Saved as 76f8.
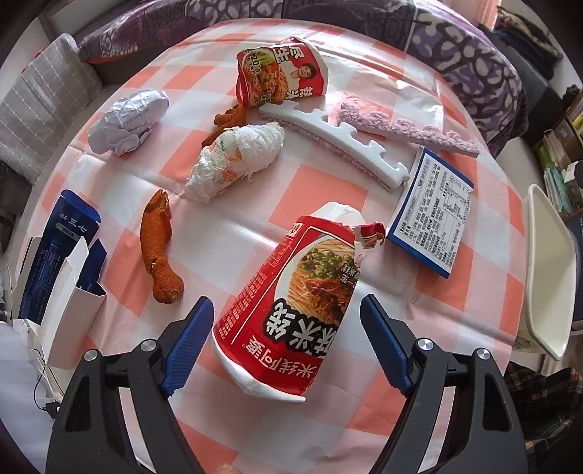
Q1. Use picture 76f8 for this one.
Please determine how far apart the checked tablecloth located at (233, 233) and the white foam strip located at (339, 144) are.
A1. 0.105 m

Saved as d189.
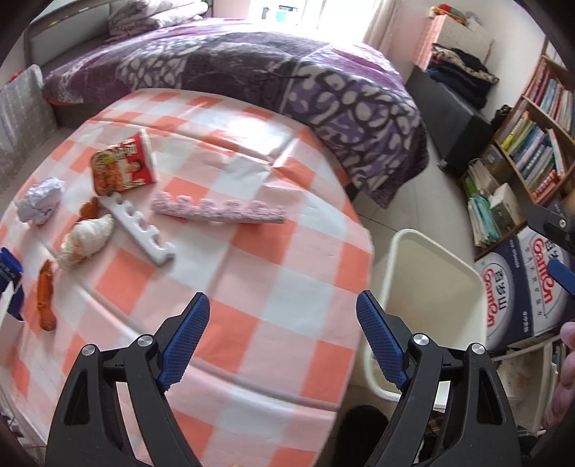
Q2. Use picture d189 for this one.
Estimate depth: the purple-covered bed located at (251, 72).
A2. 0.359 m

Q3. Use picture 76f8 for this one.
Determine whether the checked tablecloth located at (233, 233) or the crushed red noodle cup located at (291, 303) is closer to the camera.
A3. The crushed red noodle cup

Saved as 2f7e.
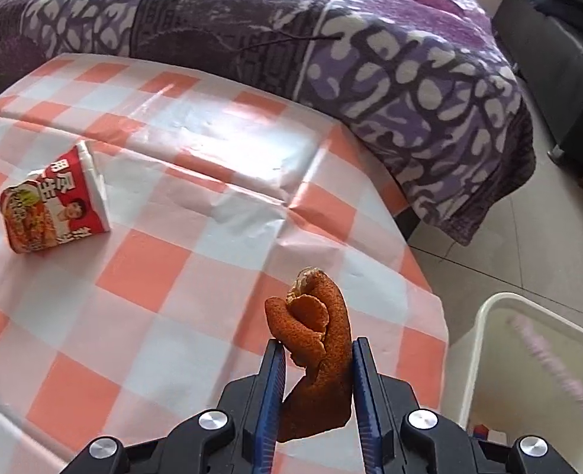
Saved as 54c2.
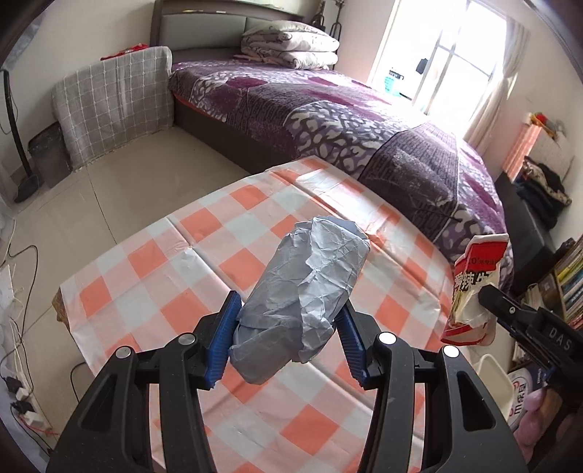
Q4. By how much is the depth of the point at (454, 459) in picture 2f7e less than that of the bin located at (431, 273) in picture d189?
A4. 0.244 m

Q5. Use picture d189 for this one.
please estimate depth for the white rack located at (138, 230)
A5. 0.192 m

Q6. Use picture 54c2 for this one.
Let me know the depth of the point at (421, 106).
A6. 1.793 m

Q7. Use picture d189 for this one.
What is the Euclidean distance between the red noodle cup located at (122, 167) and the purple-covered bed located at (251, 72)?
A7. 0.326 m

